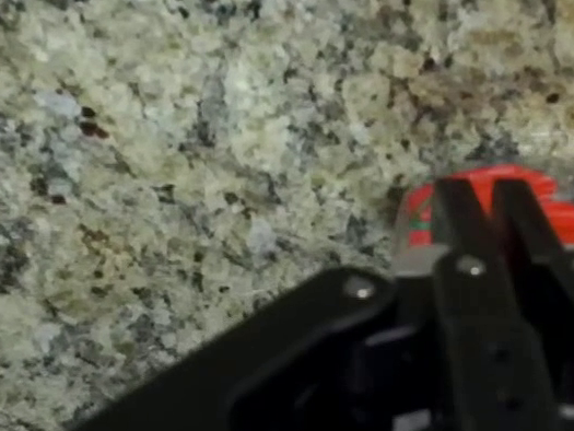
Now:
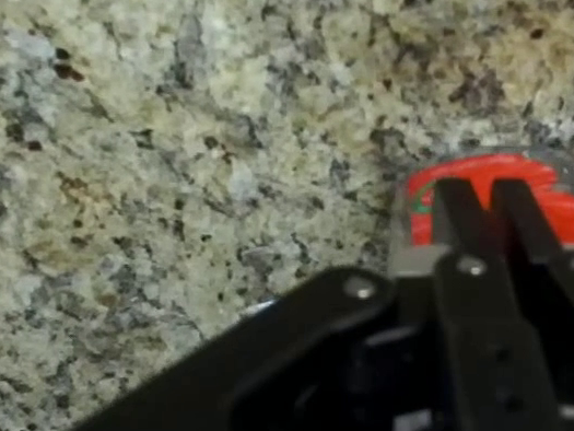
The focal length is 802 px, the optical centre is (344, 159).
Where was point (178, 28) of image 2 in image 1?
[202, 89]
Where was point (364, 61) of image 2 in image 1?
[383, 122]
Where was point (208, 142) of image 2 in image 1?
[228, 198]
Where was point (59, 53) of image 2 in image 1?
[85, 111]
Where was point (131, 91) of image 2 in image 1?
[154, 148]
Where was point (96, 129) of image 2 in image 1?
[119, 184]
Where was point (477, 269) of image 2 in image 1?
on the gripper
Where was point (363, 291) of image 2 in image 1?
on the gripper
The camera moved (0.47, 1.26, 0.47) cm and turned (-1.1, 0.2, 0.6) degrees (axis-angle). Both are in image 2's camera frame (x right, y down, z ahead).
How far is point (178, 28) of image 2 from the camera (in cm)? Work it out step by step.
Match in image 1: (202, 89)
Lens distortion: small
Without the rotation = (202, 89) rotated by (1.1, -0.2, -0.6) degrees = (198, 75)
Disparity in y = 75 - 28 = 47 px
Pixels from centre = 75 - 159 = -84 px
Depth = (focal length * move down - pixels from centre * move ahead) / disparity = (802 * 1.26 - (-84) * 0.47) / 47 = (1010.52 - (-39.48)) / 47 = 1050 / 47 = 22.3 cm
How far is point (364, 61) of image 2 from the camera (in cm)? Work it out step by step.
Match in image 1: (383, 122)
Lens distortion: small
Without the rotation = (383, 122) rotated by (1.1, -0.2, -0.6) degrees = (380, 106)
Disparity in y = 106 - 61 = 45 px
Pixels from centre = 106 - 159 = -53 px
Depth = (focal length * move down - pixels from centre * move ahead) / disparity = (802 * 1.26 - (-53) * 0.47) / 45 = (1010.52 - (-24.91)) / 45 = 1035.43 / 45 = 23.0 cm
